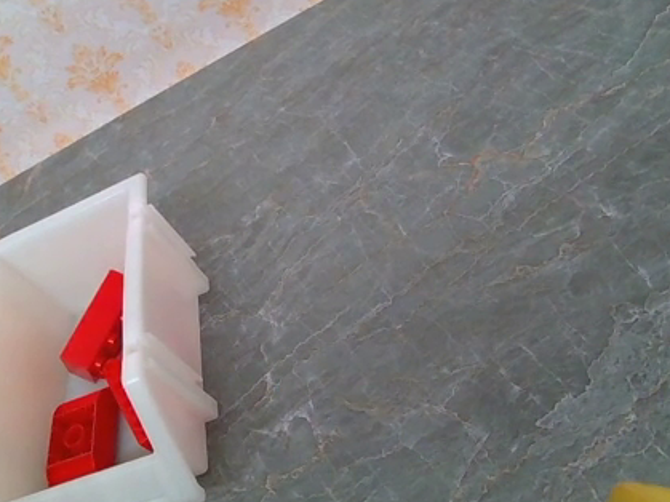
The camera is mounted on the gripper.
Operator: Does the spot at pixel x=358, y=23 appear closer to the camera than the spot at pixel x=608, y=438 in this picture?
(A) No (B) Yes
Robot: (A) No
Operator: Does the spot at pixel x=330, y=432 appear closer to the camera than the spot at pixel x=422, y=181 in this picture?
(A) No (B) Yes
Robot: (B) Yes
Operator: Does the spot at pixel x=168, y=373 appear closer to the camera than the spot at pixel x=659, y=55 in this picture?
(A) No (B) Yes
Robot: (B) Yes
